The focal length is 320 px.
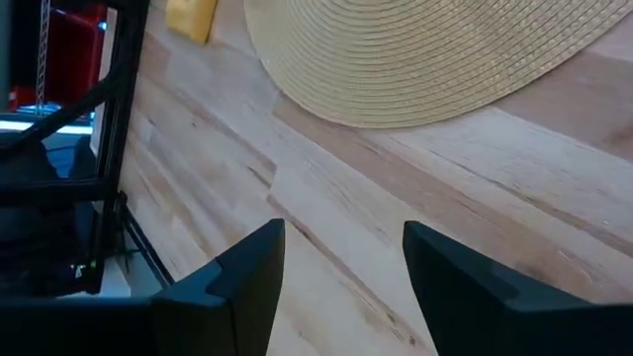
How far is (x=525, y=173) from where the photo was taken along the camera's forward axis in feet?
0.638

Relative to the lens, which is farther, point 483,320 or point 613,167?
point 613,167

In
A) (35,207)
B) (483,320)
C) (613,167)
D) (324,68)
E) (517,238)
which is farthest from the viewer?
(35,207)

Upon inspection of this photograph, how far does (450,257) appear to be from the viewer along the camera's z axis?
77 millimetres

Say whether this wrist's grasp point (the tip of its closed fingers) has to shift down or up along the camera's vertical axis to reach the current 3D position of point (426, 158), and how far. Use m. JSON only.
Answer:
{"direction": "up", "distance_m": 0.034}

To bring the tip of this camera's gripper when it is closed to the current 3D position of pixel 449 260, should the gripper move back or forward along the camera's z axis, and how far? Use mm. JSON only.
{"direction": "back", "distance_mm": 34}

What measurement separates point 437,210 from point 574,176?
0.265 ft

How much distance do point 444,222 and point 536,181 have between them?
0.062 metres

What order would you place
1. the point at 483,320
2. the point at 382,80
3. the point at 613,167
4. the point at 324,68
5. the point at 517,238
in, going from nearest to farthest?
the point at 483,320
the point at 613,167
the point at 517,238
the point at 382,80
the point at 324,68

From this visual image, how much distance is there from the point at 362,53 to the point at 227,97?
195mm

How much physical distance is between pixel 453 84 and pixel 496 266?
176mm

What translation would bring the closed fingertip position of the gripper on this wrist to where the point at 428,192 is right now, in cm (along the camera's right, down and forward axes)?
(7.1, -0.9, 12.5)

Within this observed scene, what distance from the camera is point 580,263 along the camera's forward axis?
0.179m

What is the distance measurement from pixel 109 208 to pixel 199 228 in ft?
1.081

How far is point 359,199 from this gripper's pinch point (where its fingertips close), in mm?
166

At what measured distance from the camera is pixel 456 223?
223 mm

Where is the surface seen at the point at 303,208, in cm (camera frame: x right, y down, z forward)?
(-1.3, 2.8, 31.7)

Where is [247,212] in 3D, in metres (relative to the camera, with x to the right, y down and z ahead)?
(-0.081, 0.038, 0.377)

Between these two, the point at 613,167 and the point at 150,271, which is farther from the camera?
the point at 150,271

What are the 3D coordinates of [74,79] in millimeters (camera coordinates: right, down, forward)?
(-1536, -636, 2024)

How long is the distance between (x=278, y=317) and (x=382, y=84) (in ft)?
0.855

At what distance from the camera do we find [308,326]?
1.045 ft

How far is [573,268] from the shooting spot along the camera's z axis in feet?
0.595

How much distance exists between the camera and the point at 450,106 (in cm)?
22.0

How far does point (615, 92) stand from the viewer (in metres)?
0.167

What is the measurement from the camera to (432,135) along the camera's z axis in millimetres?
230

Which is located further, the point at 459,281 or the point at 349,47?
the point at 349,47
